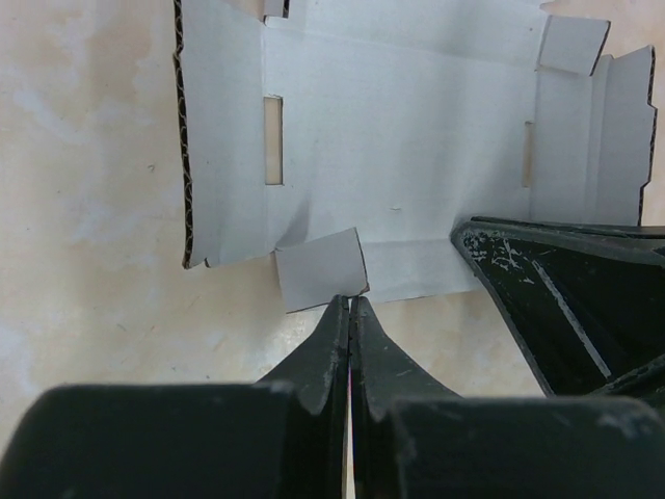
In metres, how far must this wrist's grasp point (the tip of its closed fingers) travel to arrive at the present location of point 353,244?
0.03

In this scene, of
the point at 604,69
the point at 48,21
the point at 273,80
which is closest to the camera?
the point at 48,21

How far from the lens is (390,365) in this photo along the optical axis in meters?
0.09

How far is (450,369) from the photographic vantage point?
0.20 meters

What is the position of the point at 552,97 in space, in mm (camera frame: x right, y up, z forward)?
(102, 71, 203)

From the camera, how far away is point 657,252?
0.13 meters

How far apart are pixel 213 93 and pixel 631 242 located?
0.464 feet

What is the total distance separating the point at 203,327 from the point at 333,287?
47 mm

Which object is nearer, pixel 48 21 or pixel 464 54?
pixel 48 21

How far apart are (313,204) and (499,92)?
101mm

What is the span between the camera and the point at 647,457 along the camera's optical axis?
29 mm

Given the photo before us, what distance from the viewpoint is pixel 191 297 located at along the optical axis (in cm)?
15.3

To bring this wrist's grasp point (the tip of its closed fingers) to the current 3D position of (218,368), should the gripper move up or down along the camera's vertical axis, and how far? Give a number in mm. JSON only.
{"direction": "down", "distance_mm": 23}

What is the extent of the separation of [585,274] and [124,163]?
157 millimetres

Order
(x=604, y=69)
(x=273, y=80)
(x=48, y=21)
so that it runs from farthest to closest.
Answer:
(x=604, y=69)
(x=273, y=80)
(x=48, y=21)

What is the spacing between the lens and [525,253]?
169 millimetres

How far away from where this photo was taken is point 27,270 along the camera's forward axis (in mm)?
133

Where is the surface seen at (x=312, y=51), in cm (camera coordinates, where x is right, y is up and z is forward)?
(-0.7, 7.1, 16.2)

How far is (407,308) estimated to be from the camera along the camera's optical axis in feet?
0.62

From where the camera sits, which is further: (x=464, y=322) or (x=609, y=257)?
(x=464, y=322)

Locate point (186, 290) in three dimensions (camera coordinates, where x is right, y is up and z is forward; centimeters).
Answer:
(-4.9, -1.4, 15.2)

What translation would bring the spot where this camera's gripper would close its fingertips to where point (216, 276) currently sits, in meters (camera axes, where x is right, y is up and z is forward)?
(-0.046, 0.010, 0.007)

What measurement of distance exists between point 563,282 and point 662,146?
0.16 metres

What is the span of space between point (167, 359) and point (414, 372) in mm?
99

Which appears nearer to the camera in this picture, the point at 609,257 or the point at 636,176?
the point at 609,257

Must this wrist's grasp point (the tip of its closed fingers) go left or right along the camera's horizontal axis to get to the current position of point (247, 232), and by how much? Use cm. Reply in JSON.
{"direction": "left", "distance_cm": 3.5}

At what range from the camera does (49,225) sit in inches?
5.28
